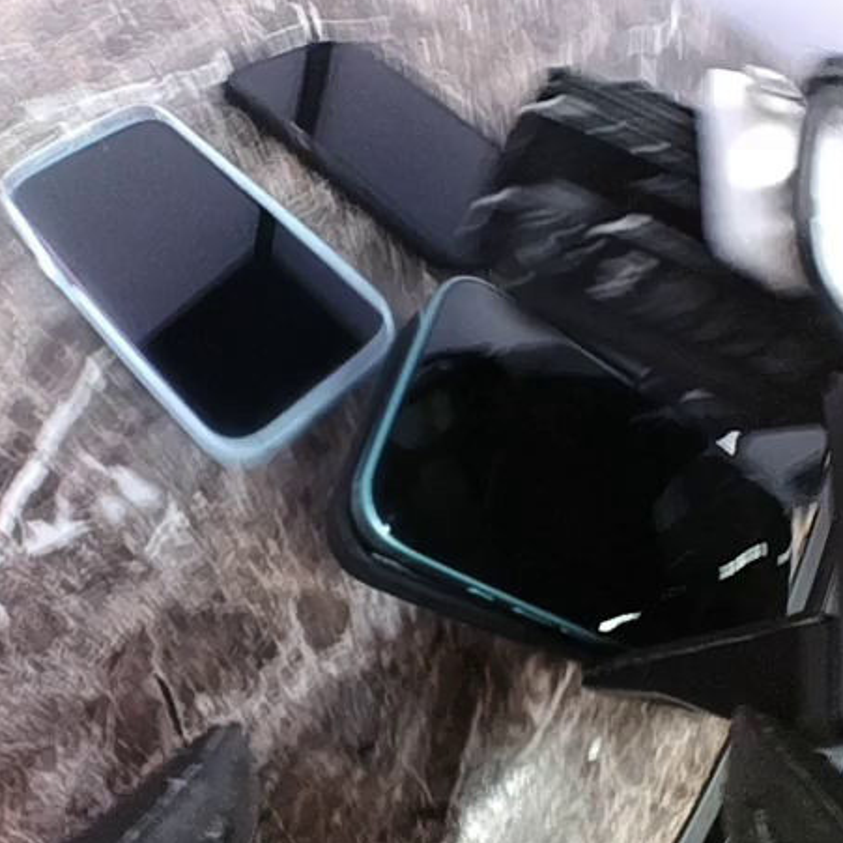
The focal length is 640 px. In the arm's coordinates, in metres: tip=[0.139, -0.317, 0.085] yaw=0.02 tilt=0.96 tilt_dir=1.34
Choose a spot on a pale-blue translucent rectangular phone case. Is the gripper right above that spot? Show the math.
Pale-blue translucent rectangular phone case: pixel (193, 279)
Spot straight below the gripper: (400, 754)
Error right in the image ≈ -0.075 m
Error up in the image ≈ 0.133 m
Image right, in the arm's axes = (cos(yaw), sin(yaw)) = (cos(0.02), sin(0.02)) = (1.000, 0.020)
Image up, in the arm's axes = (-sin(yaw), cos(yaw)) = (-0.020, 1.000)
Move = error right · image right + error up · image up = -0.075 · (1.000, 0.020) + 0.133 · (-0.020, 1.000) = (-0.078, 0.132) m
Target = tip + move = (0.139, -0.317) + (-0.078, 0.132) = (0.061, -0.185) m
Distance to move = √((-0.078)² + 0.132²) = 0.153 m
Lined up (within 0.02 m)? 0.153 ≥ 0.02, so no
